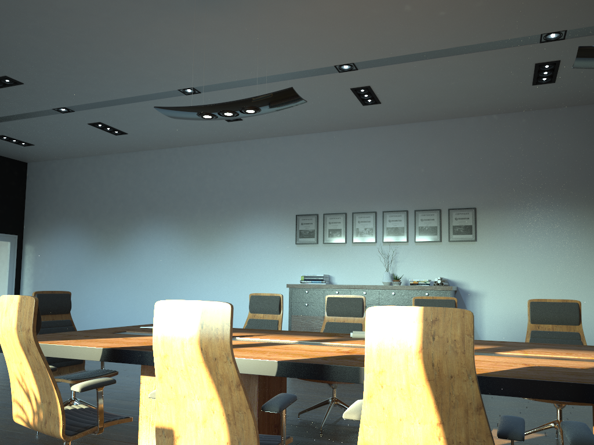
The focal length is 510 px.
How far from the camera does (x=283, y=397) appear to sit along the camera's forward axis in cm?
237

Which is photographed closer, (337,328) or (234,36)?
(337,328)

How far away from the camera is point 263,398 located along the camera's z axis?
11.5 ft

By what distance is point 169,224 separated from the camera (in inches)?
368

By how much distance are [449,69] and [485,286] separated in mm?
3063

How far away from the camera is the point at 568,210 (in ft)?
22.8

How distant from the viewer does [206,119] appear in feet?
13.5

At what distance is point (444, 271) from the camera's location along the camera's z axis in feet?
24.6

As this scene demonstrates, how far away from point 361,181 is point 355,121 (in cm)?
91

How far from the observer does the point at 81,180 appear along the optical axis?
10217 mm

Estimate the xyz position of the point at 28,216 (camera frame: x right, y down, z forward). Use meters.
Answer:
(-5.57, -0.61, 10.67)

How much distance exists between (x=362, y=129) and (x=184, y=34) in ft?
12.0

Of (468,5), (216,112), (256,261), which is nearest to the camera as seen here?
(216,112)

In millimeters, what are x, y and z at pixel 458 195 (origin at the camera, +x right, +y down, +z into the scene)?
(2356, -740, 7495)

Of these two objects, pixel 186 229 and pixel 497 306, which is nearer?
pixel 497 306

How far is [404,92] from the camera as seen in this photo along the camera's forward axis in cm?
664

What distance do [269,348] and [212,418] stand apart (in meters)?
0.98

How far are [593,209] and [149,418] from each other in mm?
6141

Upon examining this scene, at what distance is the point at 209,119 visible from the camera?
13.5ft

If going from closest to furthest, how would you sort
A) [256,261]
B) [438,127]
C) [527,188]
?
[527,188] < [438,127] < [256,261]

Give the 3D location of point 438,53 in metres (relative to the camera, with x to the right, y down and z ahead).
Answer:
(1.52, -2.07, 5.51)

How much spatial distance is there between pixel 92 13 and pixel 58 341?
3.14m

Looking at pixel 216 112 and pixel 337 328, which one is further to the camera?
pixel 337 328
